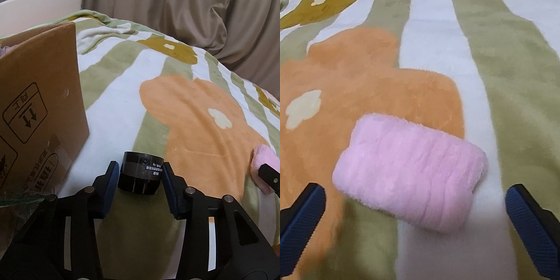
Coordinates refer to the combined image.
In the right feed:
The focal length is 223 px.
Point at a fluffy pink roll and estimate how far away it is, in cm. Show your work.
Location: (410, 170)
Edges: (392, 215), (427, 126)
Size in the image = sqrt((427 - 392)^2 + (215 - 126)^2) = 96 px
Real size: about 4.9 cm
Distance from the camera = focal length * real size / size in the image = 223 * 4.9 / 96 = 11.4 cm
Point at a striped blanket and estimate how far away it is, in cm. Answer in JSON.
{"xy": [540, 79], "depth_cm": 14.3}
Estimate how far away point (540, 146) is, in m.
0.122
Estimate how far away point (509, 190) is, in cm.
10.4
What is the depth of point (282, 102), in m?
0.203
